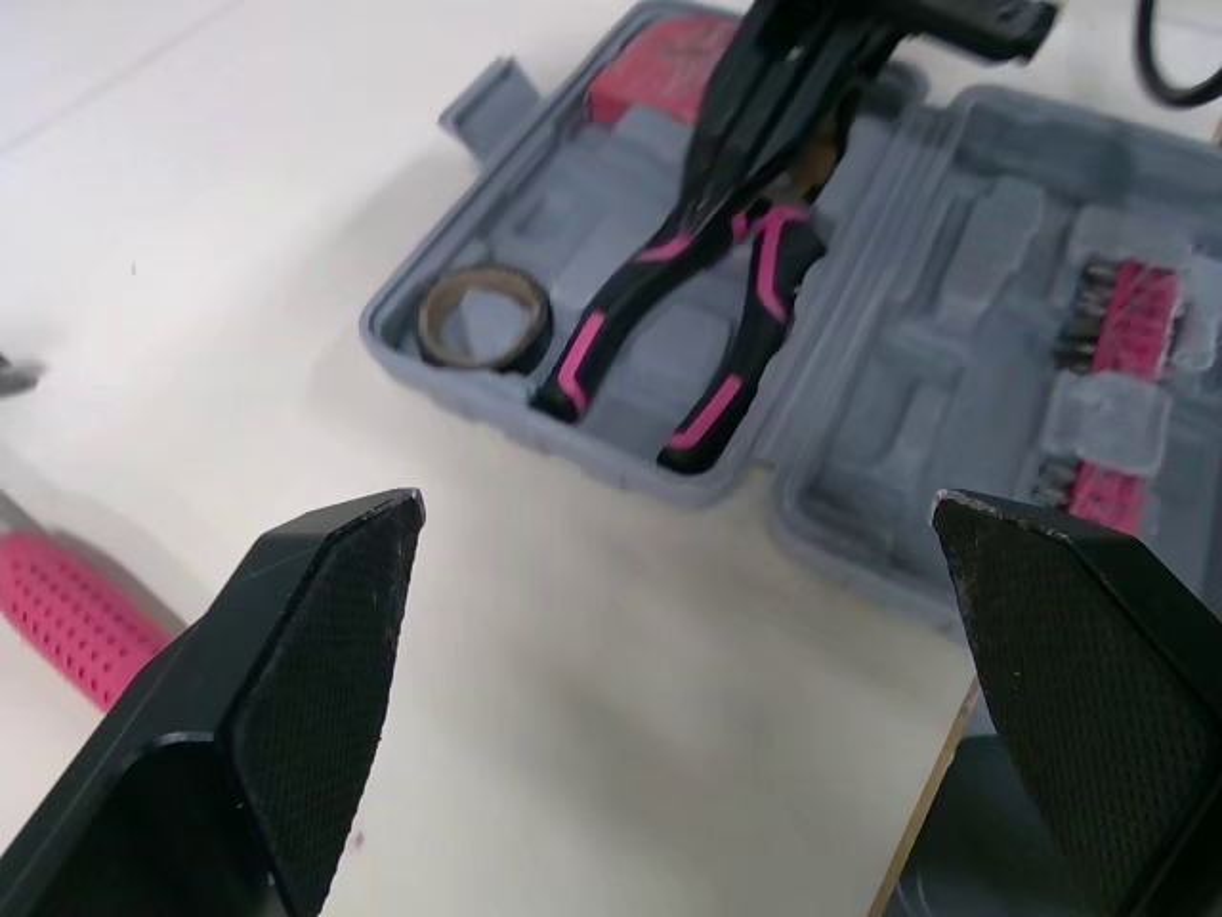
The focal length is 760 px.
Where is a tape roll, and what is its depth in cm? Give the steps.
Pixel: (516, 285)
Edges: (419, 319), (550, 319)
Size in the image = 550 - 419 = 131 px
Real size: about 4.1 cm
Distance from the camera = focal length * real size / size in the image = 760 * 4.1 / 131 = 23.8 cm
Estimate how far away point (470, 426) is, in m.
0.22
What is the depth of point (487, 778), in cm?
17.6
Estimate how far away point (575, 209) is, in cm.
25.5
